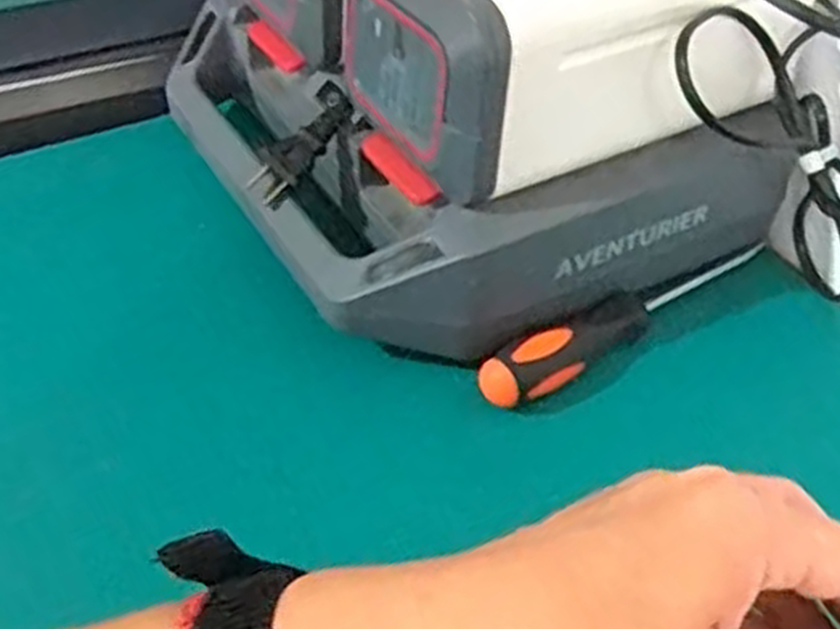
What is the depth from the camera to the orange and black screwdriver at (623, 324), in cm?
47.0
